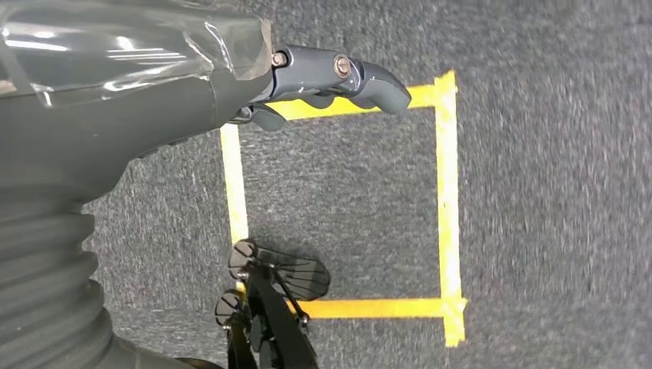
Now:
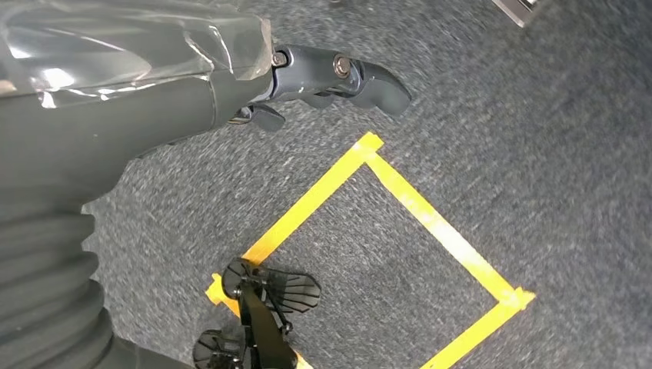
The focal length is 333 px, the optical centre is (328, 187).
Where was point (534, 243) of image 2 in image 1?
[559, 261]
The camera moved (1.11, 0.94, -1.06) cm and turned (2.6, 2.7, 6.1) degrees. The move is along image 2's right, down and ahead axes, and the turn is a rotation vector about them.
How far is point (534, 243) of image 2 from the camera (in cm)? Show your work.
Match in image 1: (559, 261)
Lens distortion: small
Corrected for the turn = (559, 261) rotated by (-2.6, -2.7, -6.1) degrees = (546, 251)
Parallax in x = 546 − 534 = 12 px
Pixels from centre = 546 − 328 = 218 px
Depth = (focal length × move right − pixels from centre × move ahead) ÷ parallax = (333 × 1.11 − 218 × (-1.06)) ÷ 12 = (369.63 − (-231.08)) ÷ 12 = 600.71 ÷ 12 = 50.1 cm
